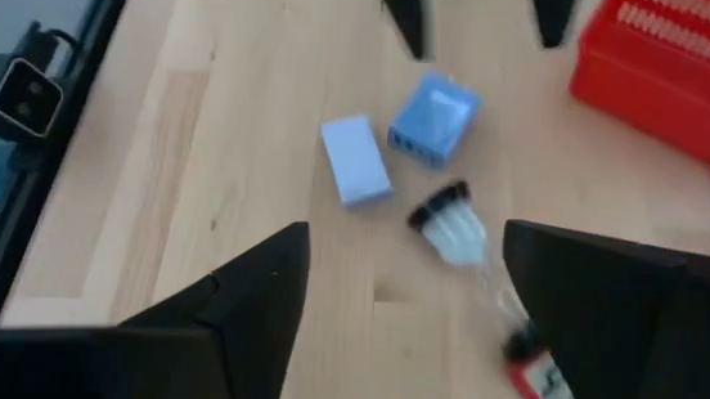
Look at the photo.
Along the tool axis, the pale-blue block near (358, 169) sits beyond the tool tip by 17.2 cm.
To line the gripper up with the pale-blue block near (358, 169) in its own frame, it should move 2.1 cm left and 4.5 cm down.
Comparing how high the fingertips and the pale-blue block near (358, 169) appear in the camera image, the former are lower.
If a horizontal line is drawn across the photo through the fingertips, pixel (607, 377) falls below it.
